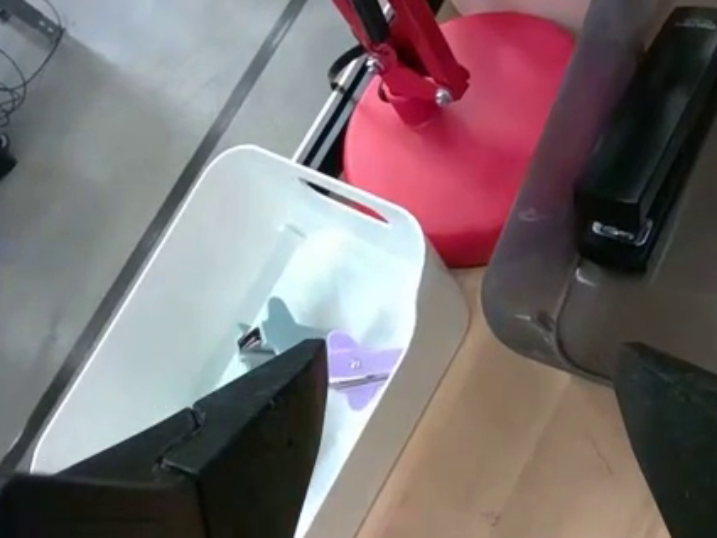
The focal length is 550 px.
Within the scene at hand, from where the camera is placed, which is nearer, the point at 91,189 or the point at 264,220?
the point at 264,220

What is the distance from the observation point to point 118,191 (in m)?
2.049

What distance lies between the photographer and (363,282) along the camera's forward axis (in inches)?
12.18

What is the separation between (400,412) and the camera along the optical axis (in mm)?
246

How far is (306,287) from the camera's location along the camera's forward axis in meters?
0.329

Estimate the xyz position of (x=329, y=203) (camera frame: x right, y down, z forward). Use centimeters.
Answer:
(-1.4, -3.3, 28.2)

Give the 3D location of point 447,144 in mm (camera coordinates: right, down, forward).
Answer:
(48, -66, 287)

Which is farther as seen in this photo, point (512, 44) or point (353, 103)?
point (353, 103)

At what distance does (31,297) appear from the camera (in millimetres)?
2083

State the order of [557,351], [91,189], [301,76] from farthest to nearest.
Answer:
[91,189] > [301,76] > [557,351]

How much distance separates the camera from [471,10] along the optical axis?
12.85 inches

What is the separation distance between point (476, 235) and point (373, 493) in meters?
0.135

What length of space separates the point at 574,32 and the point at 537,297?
15.9 centimetres

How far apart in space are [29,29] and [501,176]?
315.6 centimetres

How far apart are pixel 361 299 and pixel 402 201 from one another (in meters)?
0.060

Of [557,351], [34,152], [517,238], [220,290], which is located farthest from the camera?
[34,152]

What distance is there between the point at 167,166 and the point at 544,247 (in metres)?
1.917

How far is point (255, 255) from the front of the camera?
1.062ft

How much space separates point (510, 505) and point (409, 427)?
0.193 feet

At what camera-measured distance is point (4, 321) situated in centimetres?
211.1

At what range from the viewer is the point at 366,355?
25.7cm

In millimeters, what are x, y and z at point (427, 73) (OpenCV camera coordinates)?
(32, -89, 248)

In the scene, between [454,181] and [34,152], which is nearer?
[454,181]
